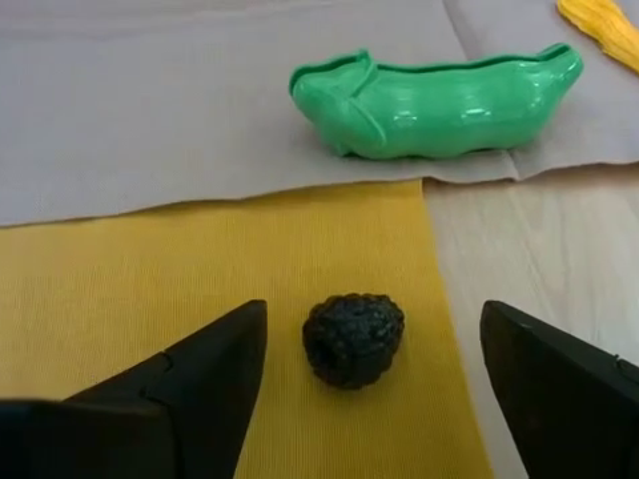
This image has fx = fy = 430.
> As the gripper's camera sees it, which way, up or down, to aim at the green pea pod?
up
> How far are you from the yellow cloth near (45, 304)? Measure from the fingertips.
9.0 centimetres
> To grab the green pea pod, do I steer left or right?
right
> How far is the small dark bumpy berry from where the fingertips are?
0.9 centimetres
